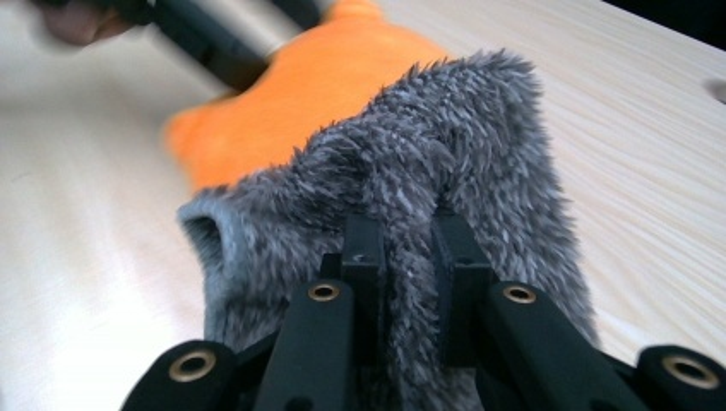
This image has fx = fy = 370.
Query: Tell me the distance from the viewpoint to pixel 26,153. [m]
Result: The depth is 0.22 m.
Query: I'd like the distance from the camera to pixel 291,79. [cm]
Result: Roughly 14 cm.
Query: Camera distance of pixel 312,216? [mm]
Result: About 93 mm.
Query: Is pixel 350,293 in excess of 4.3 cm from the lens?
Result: yes
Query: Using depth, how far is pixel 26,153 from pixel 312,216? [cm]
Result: About 23 cm.
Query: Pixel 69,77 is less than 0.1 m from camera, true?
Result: no
